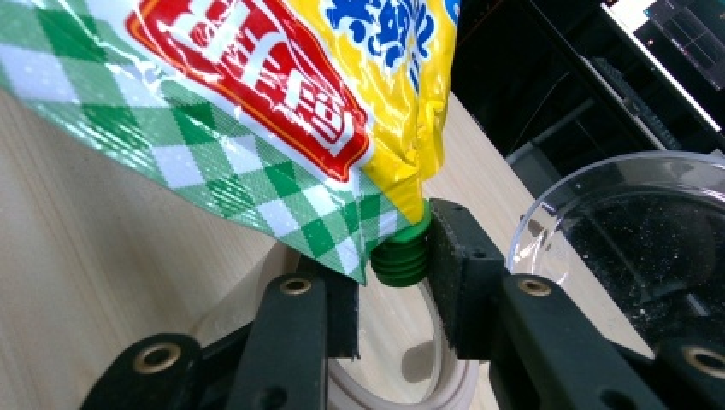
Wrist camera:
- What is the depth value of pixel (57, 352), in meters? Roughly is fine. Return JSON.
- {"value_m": 0.14}
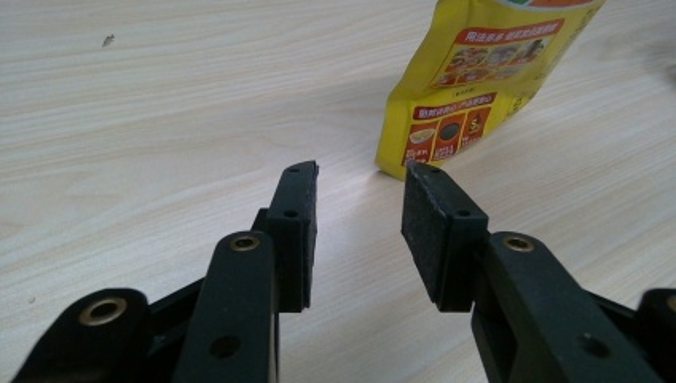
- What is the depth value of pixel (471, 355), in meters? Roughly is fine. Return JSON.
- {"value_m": 0.15}
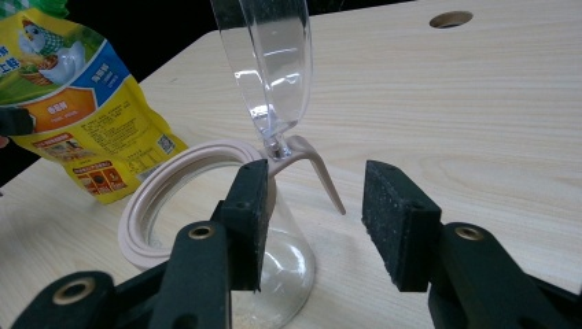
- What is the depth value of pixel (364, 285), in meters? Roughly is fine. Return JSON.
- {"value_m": 0.18}
